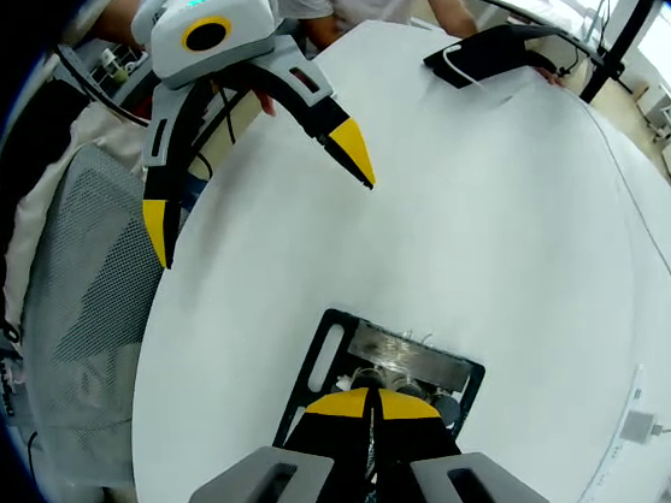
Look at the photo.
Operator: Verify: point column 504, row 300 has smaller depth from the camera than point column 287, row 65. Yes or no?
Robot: No
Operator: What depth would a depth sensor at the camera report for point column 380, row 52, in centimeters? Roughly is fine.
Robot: About 30cm
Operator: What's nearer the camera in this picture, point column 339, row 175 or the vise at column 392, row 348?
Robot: The vise at column 392, row 348
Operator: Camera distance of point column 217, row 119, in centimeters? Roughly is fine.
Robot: About 124cm
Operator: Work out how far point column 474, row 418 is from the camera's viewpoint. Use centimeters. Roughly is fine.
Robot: About 15cm
